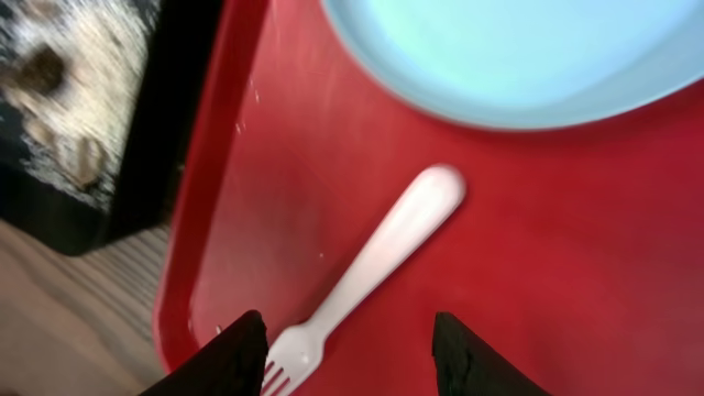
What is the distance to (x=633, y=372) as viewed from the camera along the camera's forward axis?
0.151m

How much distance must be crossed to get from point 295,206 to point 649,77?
166 mm

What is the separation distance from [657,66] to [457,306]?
12.9 cm

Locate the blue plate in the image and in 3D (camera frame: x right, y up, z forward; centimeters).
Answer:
[517,55], at (7.5, 6.2, 15.7)

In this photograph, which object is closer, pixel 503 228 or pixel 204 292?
pixel 503 228

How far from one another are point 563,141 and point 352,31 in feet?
0.356

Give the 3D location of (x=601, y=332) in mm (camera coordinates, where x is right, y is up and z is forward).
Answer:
(110, -59, 154)

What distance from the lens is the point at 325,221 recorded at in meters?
0.189

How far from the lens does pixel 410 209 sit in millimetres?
166

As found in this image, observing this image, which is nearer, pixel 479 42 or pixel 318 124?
pixel 479 42

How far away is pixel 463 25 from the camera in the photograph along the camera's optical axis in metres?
0.162

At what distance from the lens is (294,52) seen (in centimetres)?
18.9

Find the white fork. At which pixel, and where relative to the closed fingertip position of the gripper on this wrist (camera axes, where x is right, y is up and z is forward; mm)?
[374,259], offset (13, 5, 78)

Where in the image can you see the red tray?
(528, 242)

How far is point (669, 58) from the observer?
0.137 meters

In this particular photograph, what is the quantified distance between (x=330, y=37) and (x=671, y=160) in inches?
6.32

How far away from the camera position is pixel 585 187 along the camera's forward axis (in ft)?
0.502

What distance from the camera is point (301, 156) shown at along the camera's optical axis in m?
0.191

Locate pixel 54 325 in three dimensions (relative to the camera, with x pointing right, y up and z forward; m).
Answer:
(-0.213, -0.093, 0.256)
